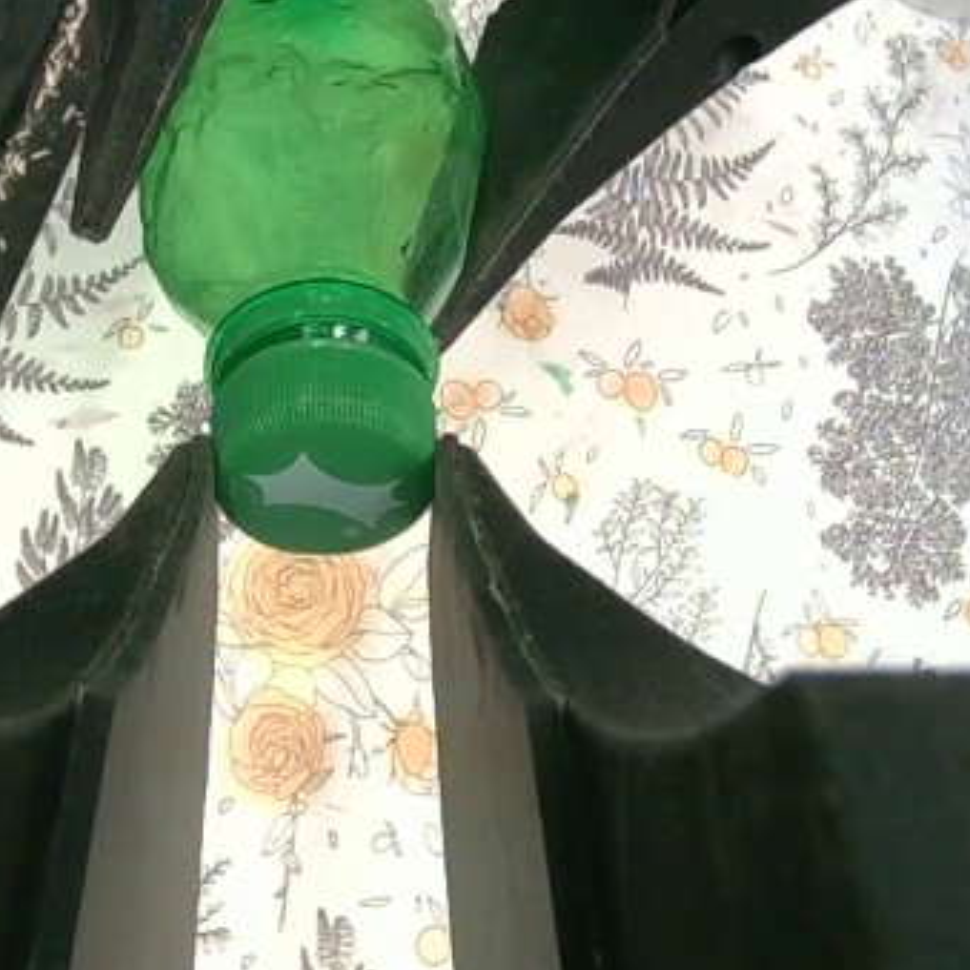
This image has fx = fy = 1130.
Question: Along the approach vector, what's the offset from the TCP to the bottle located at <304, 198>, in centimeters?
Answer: 3.6 cm.

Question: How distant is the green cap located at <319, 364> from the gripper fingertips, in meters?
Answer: 0.018 m.

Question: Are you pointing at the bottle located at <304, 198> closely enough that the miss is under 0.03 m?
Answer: Yes.

